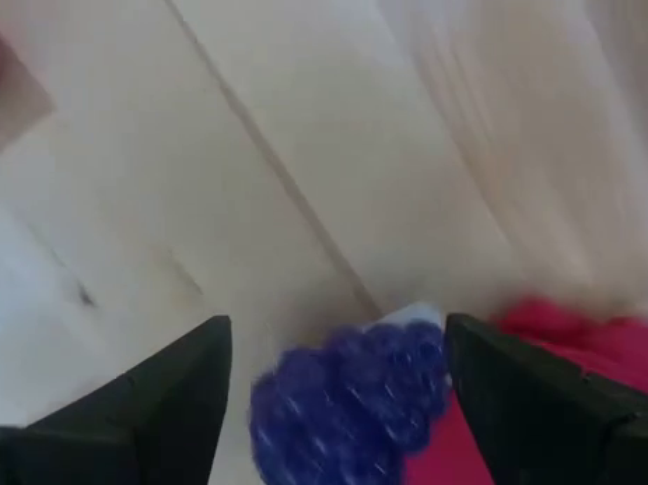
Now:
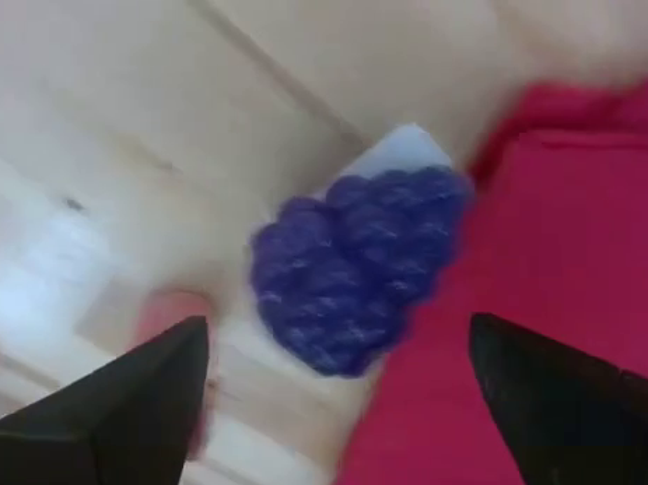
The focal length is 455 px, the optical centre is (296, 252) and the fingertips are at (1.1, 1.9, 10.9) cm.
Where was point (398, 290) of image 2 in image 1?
[392, 440]
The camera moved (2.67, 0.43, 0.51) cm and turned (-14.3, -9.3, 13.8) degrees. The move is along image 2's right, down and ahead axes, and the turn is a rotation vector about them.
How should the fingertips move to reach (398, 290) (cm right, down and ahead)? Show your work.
Match in image 1: (392, 440)
Lens distortion: small
Without the rotation = (392, 440) rotated by (14.3, 9.3, -13.8) degrees = (493, 288)
Shift in x = 493 - 398 = 95 px
Pixels from centre = 493 - 296 = 197 px
Depth = (focal length * move right - pixels from centre * move ahead) / shift = (455 * 2.67 - 197 * 0.51) / 95 = (1214.85 - 100.47) / 95 = 1114.38 / 95 = 11.7 cm
Right of the camera = (x - centre x) * depth / focal length = (398 - 296) * 11.7 / 455 = 2.6 cm
Down from the camera = (y - centre y) * depth / focal length = (290 - 252) * 11.7 / 455 = 1.0 cm
From the fingertips = (right, down, depth) - fingertips = (2.6, 1.0, 11.7) - (1.1, 1.9, 10.9) = (1.5, -0.9, 0.8) cm
Between the fingers? maybe
